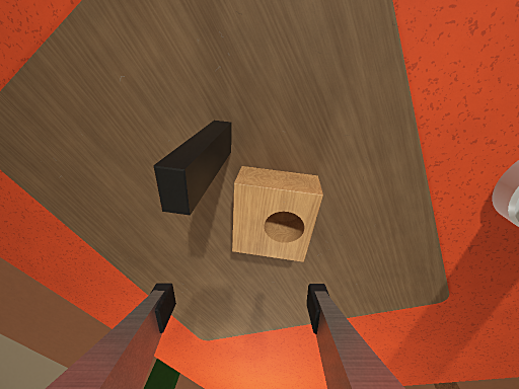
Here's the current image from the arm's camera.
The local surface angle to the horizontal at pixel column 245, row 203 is 0°.
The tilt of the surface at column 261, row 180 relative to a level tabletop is 90°.
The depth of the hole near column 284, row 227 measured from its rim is 36 millimeters.
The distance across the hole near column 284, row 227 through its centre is 41 millimeters.
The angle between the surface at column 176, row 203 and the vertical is 90°.
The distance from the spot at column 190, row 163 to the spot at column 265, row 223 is 126 millimeters.
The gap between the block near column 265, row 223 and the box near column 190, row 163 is 19 millimeters.
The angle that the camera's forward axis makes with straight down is 32°.
